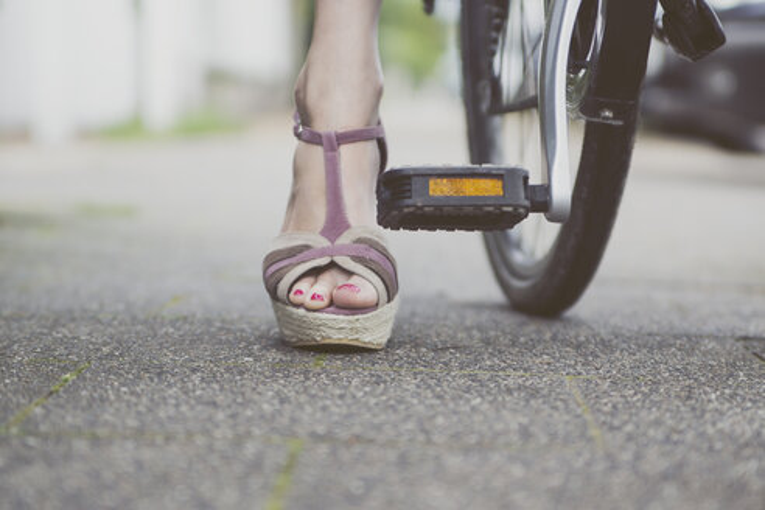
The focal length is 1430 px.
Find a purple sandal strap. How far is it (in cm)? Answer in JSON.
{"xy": [338, 254], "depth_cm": 100.1}
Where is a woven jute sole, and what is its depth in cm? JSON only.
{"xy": [336, 327], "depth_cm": 97.0}
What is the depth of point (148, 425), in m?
0.818
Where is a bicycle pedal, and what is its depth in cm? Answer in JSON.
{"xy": [453, 198], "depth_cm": 91.2}
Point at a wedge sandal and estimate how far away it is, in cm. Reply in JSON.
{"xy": [338, 252], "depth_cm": 100.1}
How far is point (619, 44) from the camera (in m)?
0.942
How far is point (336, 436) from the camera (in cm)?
81.0
